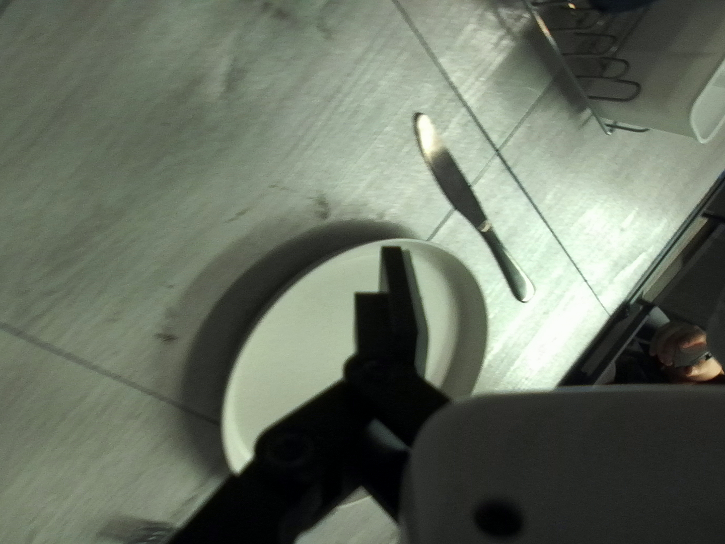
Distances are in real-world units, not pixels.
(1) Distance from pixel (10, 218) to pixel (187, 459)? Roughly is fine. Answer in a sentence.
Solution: The vector from pixel (187, 459) to pixel (10, 218) has a length of 22cm.
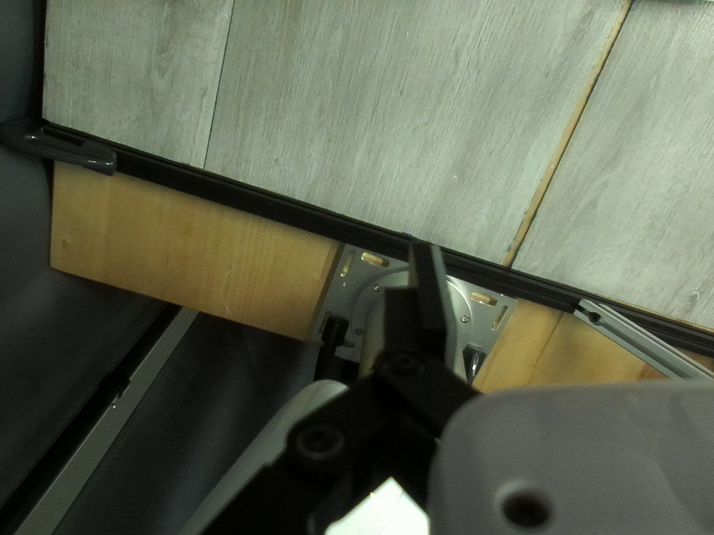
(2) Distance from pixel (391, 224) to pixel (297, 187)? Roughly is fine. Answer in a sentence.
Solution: The vector from pixel (297, 187) to pixel (391, 224) has a length of 10cm.
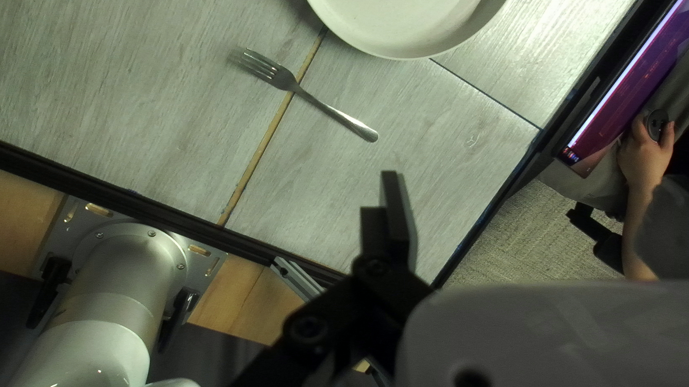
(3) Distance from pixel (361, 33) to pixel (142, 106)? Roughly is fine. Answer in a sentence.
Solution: The vector from pixel (142, 106) to pixel (361, 33) has a length of 25cm.
